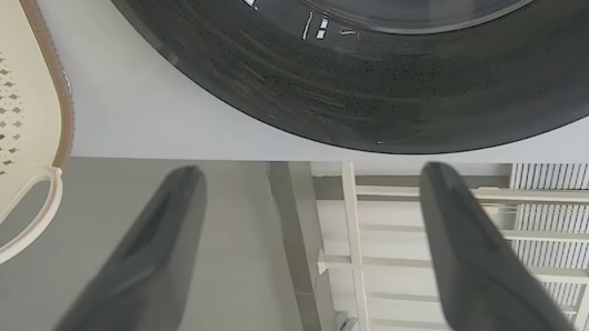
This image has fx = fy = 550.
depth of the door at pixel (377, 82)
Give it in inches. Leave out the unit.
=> 16.7
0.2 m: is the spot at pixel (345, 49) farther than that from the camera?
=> yes
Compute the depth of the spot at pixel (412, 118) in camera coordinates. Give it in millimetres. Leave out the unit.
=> 428
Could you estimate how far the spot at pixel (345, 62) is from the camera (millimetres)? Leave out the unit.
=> 424
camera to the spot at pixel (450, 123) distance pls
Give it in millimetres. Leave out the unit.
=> 425
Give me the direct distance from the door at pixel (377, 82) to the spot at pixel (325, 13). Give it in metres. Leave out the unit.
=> 0.071
